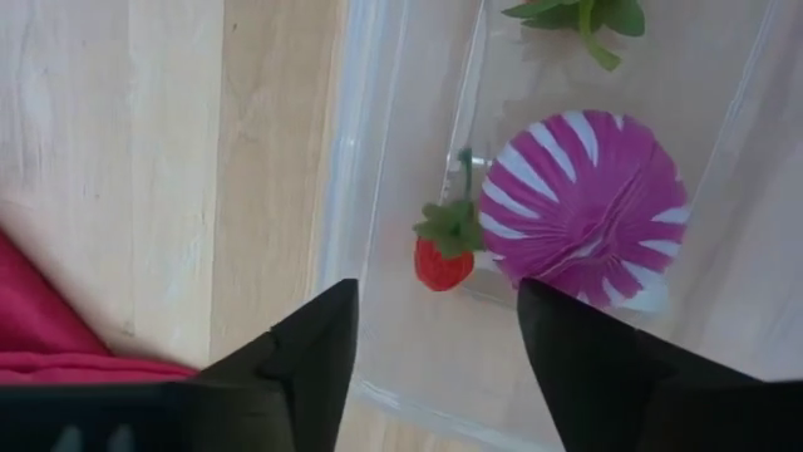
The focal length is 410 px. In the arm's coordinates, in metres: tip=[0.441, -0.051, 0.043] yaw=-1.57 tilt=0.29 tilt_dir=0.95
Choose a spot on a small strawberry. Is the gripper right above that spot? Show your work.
Small strawberry: at (442, 258)
Where the gripper would land: (458, 264)
Gap right in the picture ≈ -0.006 m
Gap up in the picture ≈ 0.002 m
Picture right, in the arm's axes = (cos(yaw), sin(yaw)) = (cos(-1.57), sin(-1.57)) = (0.001, -1.000)
Picture up, in the arm's axes = (-sin(yaw), cos(yaw)) = (1.000, 0.001)
Move = gap right × picture right + gap up × picture up = -0.006 × (0.001, -1.000) + 0.002 × (1.000, 0.001) = (0.002, 0.006) m
New position = tip + move = (0.441, -0.051) + (0.002, 0.006) = (0.443, -0.045) m
Length of the move = √(0.002² + 0.006²) = 0.006 m
Lined up (within 0.02 m)? 0.006 < 0.02, so yes
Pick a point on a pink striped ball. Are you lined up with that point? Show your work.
Pink striped ball: at (584, 207)
Where the gripper would land: (458, 264)
Gap right in the picture ≈ 0.034 m
Gap up in the picture ≈ 0.026 m
Picture right, in the arm's axes = (cos(yaw), sin(yaw)) = (cos(-1.57), sin(-1.57)) = (0.001, -1.000)
Picture up, in the arm's axes = (-sin(yaw), cos(yaw)) = (1.000, 0.001)
Move = gap right × picture right + gap up × picture up = 0.034 × (0.001, -1.000) + 0.026 × (1.000, 0.001) = (0.026, -0.034) m
New position = tip + move = (0.441, -0.051) + (0.026, -0.034) = (0.467, -0.085) m
Length of the move = √(0.026² + (-0.034)²) = 0.043 m
Lined up (within 0.02 m)? 0.043 ≥ 0.02, so no
